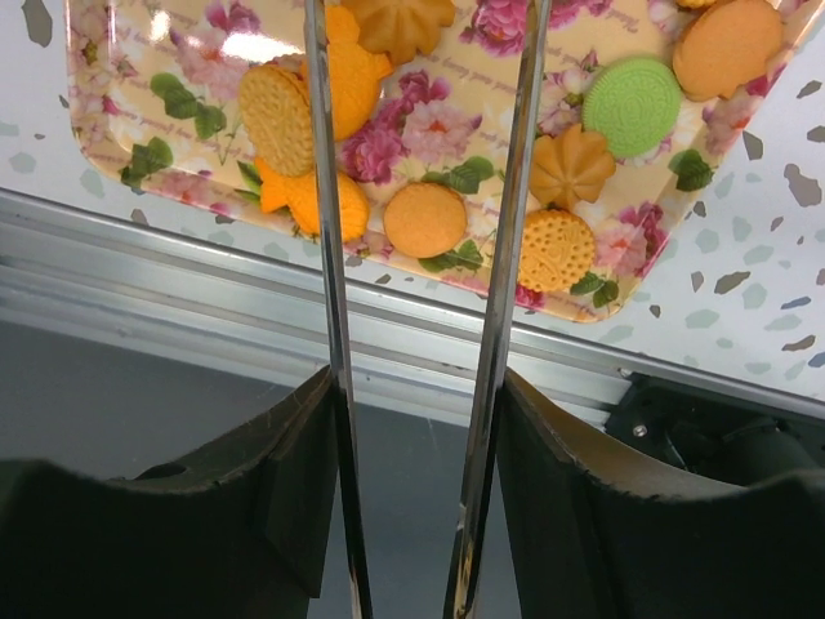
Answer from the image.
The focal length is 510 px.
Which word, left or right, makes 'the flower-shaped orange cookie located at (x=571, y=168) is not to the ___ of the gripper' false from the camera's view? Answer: right
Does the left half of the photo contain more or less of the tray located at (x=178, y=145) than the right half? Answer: more
